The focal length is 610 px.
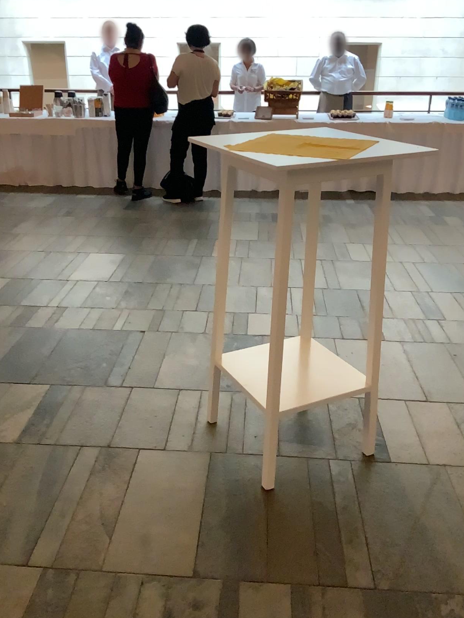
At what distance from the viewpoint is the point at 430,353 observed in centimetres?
317

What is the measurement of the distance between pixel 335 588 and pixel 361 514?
349mm

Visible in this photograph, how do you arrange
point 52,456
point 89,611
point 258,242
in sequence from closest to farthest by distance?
point 89,611 < point 52,456 < point 258,242

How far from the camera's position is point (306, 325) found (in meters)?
2.46

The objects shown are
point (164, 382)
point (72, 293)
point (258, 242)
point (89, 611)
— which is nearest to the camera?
point (89, 611)

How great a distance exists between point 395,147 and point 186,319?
1.83m

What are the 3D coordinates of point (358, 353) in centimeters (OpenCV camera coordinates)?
(69, 25, 335)

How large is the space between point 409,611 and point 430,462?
720 millimetres

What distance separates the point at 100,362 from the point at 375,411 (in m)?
1.35

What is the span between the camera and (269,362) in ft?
6.71

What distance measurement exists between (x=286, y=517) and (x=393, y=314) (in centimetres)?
184

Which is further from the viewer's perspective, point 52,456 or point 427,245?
point 427,245

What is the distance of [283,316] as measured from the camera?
85.2 inches

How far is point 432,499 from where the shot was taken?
2.18 metres

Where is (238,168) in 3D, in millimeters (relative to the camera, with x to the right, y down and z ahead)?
(20, -454, 1954)

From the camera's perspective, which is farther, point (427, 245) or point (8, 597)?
point (427, 245)

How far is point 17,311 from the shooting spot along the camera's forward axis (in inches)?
143

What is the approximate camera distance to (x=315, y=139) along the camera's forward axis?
6.80 ft

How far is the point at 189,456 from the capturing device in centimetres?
239

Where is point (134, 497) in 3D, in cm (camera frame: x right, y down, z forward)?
(-34, 67, 217)

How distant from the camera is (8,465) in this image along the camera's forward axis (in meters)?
2.31

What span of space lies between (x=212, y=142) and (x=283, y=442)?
3.98 feet

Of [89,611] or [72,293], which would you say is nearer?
[89,611]
